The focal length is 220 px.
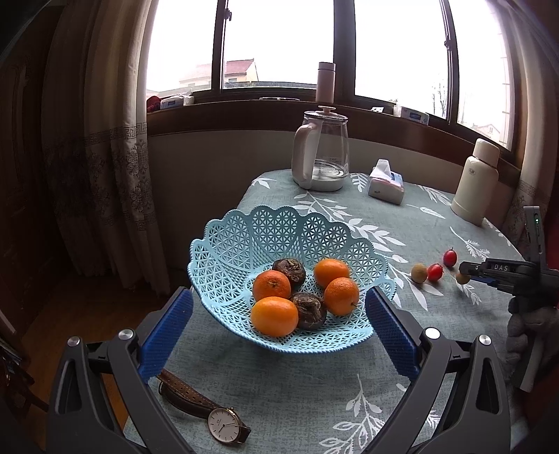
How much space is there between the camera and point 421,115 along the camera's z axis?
1.923 feet

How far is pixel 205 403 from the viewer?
0.400ft

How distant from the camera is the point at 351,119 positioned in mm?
657

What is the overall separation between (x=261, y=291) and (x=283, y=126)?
0.657m

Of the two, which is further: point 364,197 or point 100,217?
point 100,217

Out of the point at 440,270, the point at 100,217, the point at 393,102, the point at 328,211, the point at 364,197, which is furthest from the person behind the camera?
the point at 100,217

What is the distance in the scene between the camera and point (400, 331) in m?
0.071

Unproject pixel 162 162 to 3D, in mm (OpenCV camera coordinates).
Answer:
(-509, -294, 828)

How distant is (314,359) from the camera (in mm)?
172

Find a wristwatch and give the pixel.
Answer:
[224,424]

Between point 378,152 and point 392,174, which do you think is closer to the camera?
point 392,174

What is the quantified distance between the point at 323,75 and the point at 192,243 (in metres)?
0.722

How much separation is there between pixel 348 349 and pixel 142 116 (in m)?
0.969

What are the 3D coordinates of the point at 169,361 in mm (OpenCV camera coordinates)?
(-102, 127, 157)

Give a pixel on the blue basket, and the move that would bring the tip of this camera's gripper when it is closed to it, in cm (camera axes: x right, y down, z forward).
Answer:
(245, 241), offset (-4.2, -1.9, 14.7)

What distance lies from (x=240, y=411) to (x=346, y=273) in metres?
0.181

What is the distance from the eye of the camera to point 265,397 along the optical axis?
5.41 inches

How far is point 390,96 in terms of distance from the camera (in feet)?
2.315

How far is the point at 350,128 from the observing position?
2.208ft
